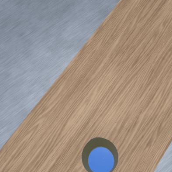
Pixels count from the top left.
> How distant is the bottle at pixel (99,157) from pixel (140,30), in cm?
around 29.1 cm
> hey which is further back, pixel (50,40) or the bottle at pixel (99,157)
pixel (50,40)
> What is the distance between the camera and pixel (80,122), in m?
around 0.308 m
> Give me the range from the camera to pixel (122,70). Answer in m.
around 0.335 m
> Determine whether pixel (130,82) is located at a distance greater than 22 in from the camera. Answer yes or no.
no
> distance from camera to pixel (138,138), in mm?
around 294 mm
